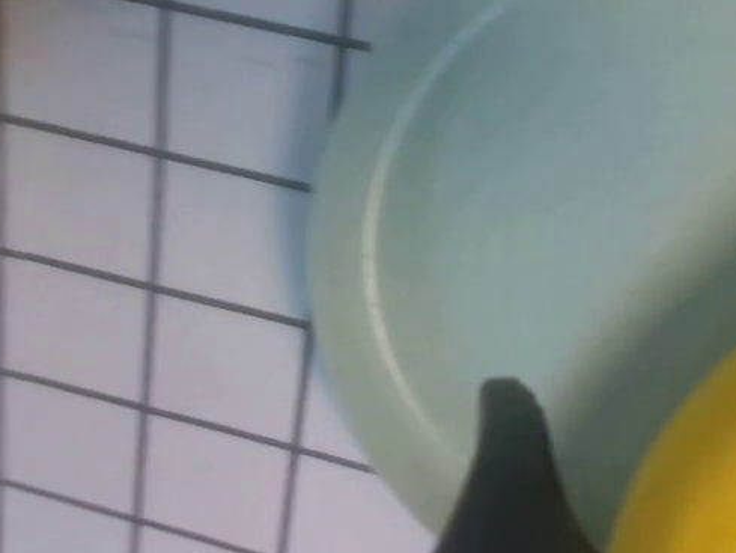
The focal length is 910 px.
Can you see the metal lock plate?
no

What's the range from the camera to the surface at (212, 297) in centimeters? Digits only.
26.9

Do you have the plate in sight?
yes

